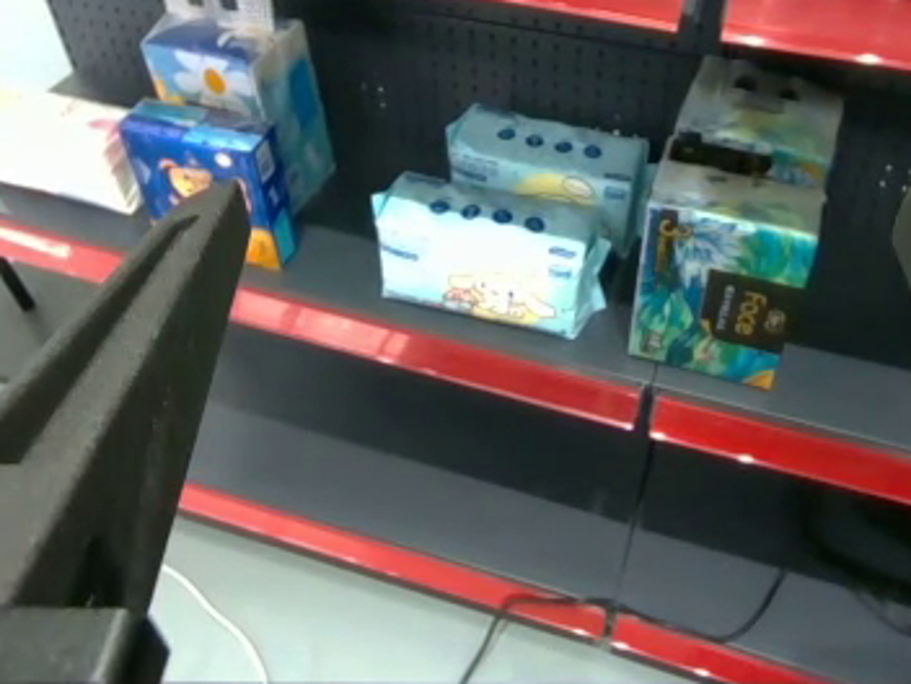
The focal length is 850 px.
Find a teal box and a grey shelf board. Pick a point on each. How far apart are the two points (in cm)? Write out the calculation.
Teal box: pixel (495, 252), depth ≈ 76.2 cm
Grey shelf board: pixel (868, 402), depth ≈ 75.4 cm
Difference in the image plane ≈ 35.9 cm
Depth difference = 76.2 - 75.4 = 0.8 cm
Straight-line distance = √(difference in the image plane² + depth difference²) = √(35.9² + 0.8²) = 35.9 cm
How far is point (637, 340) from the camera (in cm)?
76.6
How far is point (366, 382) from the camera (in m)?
1.211
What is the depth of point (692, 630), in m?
0.966
